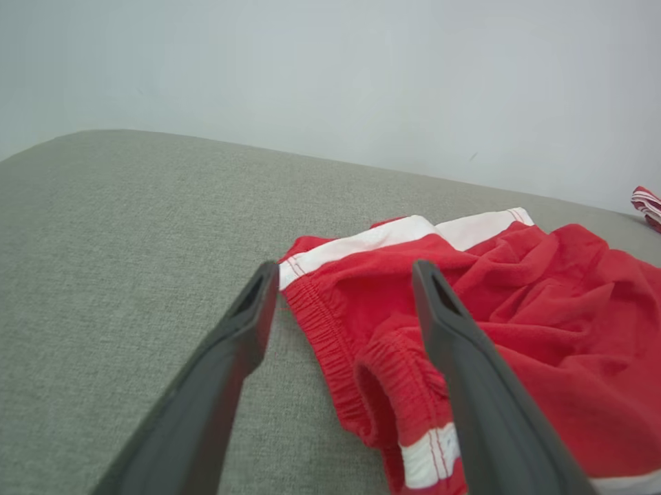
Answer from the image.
> Which of these is closer to the viewer: the surface at [243, 333] or the surface at [423, 71]?
The surface at [243, 333] is the nearer one.
> Depth reading at the surface at [20, 166] (centimetres)?
Roughly 29.5 centimetres from the viewpoint.
> Tell me the distance from the viewpoint to the surface at [471, 212]. Give it in centimetres.
About 33.4 centimetres from the camera.
> Measure the surface at [471, 212] to the surface at [446, 469], straight line. Give it in centimetres.
Roughly 26.9 centimetres in a straight line.
> Pick the farther one: the surface at [76, 234] or the surface at [446, 469].
The surface at [76, 234] is deeper.
> Let me check the distance from the surface at [76, 234] to the surface at [20, 166]. Give it in centimetres.
That's roughly 15.1 centimetres.
> The surface at [424, 141] is how far from the camera (centimetres)?
Roughly 55.5 centimetres.
> Can you estimate how far the surface at [243, 333] is from the surface at [423, 71] (centimetres)?
About 53.4 centimetres apart.
